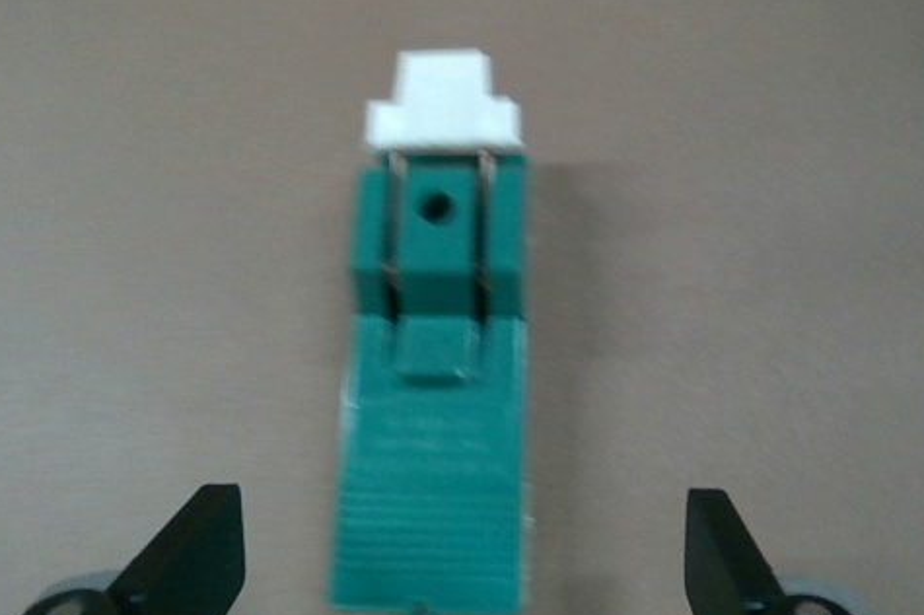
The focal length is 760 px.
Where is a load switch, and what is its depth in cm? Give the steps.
Pixel: (438, 415)
Endpoints: (352, 339), (528, 352)
Span in pixels = √((528 − 352)² + (352 − 339)²) = 176 px
Real span ≈ 4.4 cm
Distance = focal length × real span / span in pixels = 760 × 4.4 / 176 = 19.0 cm
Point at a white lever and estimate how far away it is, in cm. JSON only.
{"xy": [442, 109], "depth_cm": 19.2}
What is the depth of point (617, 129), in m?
0.246
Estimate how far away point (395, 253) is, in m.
0.184
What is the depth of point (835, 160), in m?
0.239
